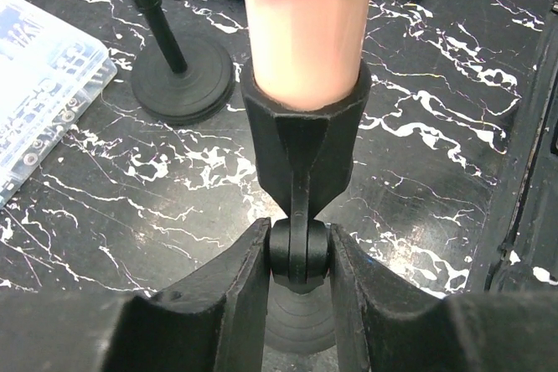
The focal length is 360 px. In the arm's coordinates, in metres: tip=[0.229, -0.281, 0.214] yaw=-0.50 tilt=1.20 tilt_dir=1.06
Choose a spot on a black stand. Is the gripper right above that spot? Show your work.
Black stand: at (182, 73)
Going straight down, the gripper lands at: (299, 228)
Gap right in the picture ≈ -0.118 m
Gap up in the picture ≈ 0.200 m
Picture right, in the arm's axes = (cos(yaw), sin(yaw)) = (cos(-0.50), sin(-0.50)) = (0.878, -0.479)
Picture up, in the arm's axes = (-sin(yaw), cos(yaw)) = (0.479, 0.878)
Move = gap right * picture right + gap up * picture up = -0.118 * (0.878, -0.479) + 0.200 * (0.479, 0.878) = (-0.008, 0.232) m
New position = tip + move = (0.229, -0.281) + (-0.008, 0.232) = (0.221, -0.049) m
Distance to move = sqrt((-0.008)^2 + 0.232^2) = 0.232 m
Lined up (within 0.02 m)? 0.232 >= 0.02, so no
